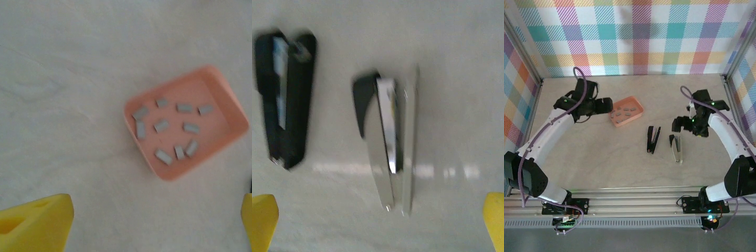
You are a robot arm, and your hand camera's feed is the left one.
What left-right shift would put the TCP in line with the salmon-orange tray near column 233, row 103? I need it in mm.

131 millimetres to the right

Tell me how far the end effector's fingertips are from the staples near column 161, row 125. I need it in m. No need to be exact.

0.24 metres

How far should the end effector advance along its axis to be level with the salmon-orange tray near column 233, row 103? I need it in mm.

259 millimetres

